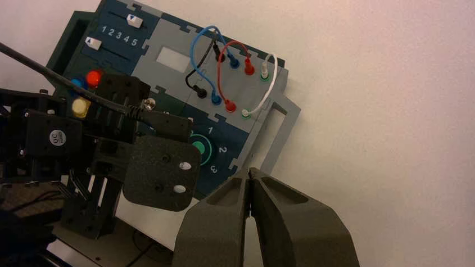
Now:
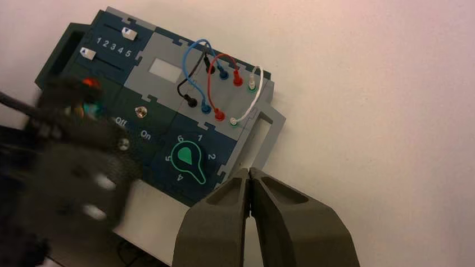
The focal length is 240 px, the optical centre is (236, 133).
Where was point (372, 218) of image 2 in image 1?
[392, 213]
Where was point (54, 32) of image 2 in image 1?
[60, 21]
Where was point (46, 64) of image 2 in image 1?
[52, 55]
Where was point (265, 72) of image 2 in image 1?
[278, 60]
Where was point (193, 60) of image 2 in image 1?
[202, 48]
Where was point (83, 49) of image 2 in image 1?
[88, 39]
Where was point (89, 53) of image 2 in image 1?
[95, 43]
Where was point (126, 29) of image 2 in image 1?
[131, 16]
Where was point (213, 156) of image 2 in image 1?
[225, 149]
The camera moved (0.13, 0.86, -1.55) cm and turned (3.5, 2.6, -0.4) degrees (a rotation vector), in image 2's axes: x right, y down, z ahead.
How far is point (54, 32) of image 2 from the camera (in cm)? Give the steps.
Match in image 1: (60, 21)
Lens distortion: small
Without the rotation = (60, 21) rotated by (-3.5, -2.6, 0.4) degrees = (48, 34)
Shift in x = 48 - 54 = -6 px, too small to triangulate
Estimated depth ≈ 47.4 cm
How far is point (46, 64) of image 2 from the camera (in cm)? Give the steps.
Match in image 1: (52, 55)
Lens distortion: small
Without the rotation = (52, 55) rotated by (-3.5, -2.6, 0.4) degrees = (38, 67)
Shift in x = 38 - 46 = -8 px, too small to triangulate
Estimated depth ≈ 39.0 cm
